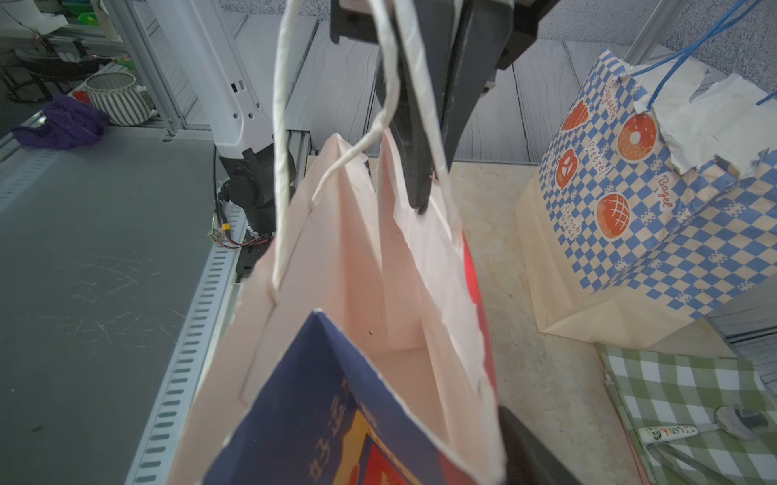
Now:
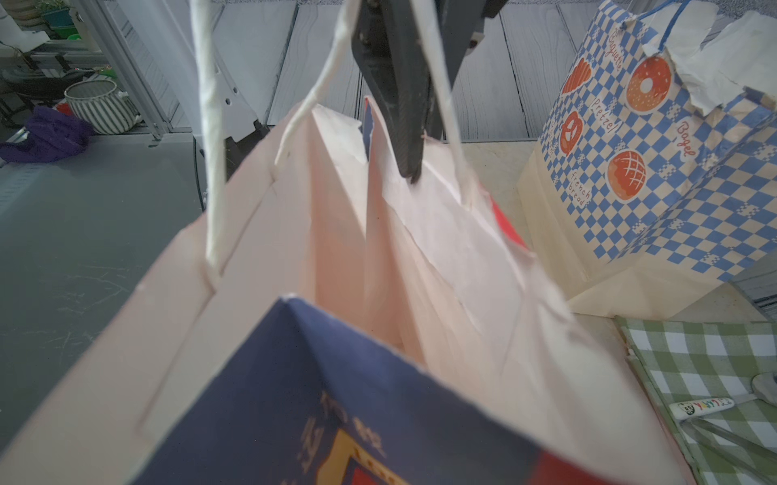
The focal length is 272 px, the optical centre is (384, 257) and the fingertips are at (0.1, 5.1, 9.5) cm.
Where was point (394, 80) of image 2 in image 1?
[409, 120]
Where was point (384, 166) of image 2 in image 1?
[396, 192]
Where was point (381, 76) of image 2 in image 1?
[398, 115]
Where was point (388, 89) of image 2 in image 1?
[404, 128]
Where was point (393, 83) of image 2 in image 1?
[408, 123]
